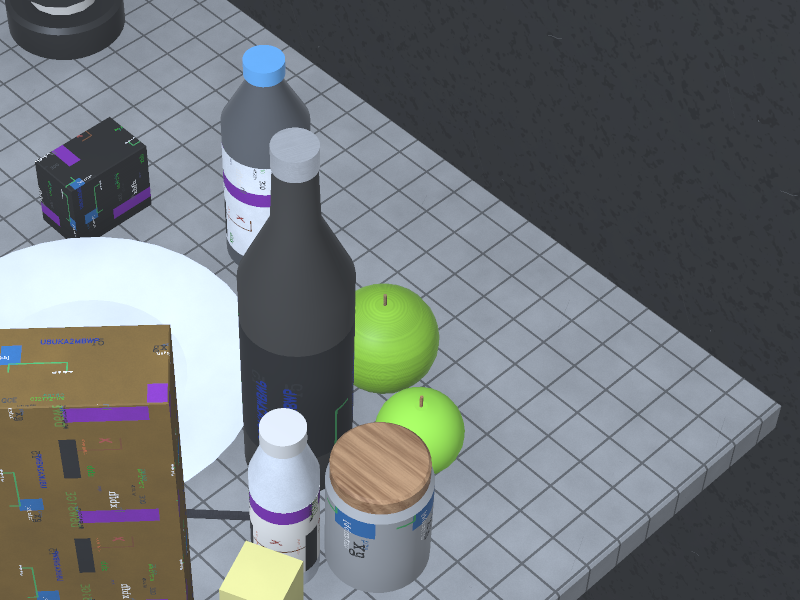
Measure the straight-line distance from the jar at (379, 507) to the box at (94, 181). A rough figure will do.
0.4 m.

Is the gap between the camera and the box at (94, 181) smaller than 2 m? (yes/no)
Yes.

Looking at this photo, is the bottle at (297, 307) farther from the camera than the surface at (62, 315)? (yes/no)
No.

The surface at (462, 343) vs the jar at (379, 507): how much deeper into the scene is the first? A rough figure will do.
0.2 m.

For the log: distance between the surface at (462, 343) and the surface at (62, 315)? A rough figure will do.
0.3 m.

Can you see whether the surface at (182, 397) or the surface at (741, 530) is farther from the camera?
The surface at (741, 530).

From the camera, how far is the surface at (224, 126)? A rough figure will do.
1.4 m.

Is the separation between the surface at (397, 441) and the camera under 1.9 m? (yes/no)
Yes.

